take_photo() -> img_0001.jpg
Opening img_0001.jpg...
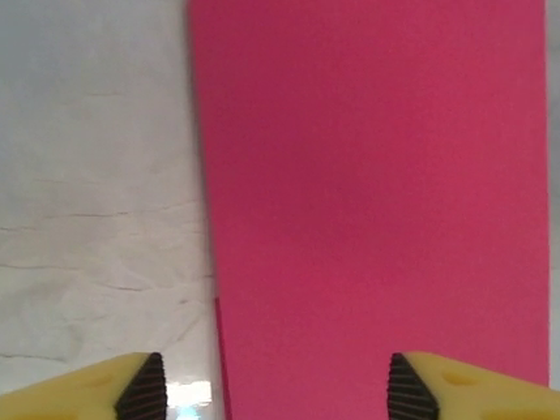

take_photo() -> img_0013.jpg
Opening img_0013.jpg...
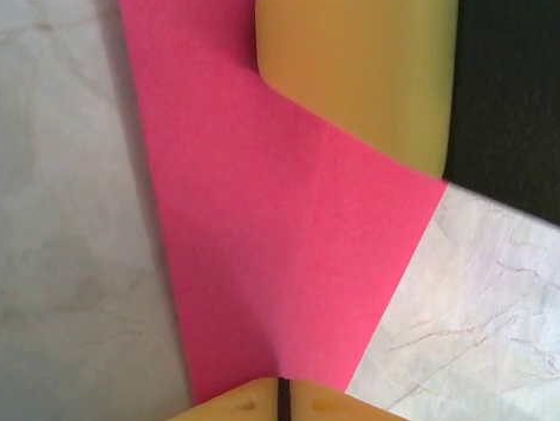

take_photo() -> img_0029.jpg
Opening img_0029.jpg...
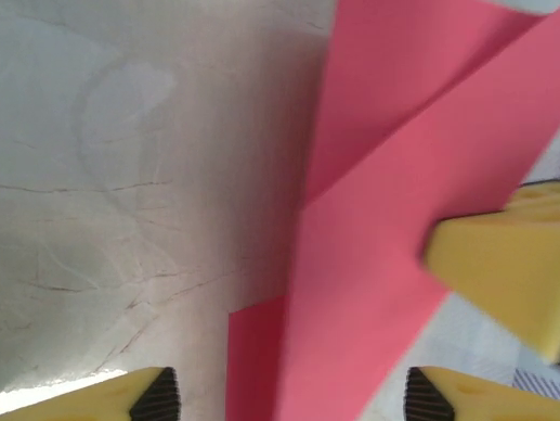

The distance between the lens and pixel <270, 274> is 0.154m.
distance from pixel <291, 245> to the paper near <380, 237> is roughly 0.050m
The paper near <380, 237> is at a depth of 0.117m.
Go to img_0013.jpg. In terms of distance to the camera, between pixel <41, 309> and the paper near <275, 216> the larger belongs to the paper near <275, 216>.
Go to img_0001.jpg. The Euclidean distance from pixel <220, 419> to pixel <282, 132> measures 0.102m.
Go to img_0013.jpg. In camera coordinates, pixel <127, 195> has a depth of 0.070m.
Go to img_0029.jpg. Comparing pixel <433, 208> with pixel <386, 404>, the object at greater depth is pixel <386, 404>.
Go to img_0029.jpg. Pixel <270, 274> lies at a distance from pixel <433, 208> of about 0.064m.
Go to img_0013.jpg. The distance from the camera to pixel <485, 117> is 0.045m.
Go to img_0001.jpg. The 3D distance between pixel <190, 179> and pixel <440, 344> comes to 0.104m.
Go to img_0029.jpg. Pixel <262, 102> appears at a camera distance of 0.138m.
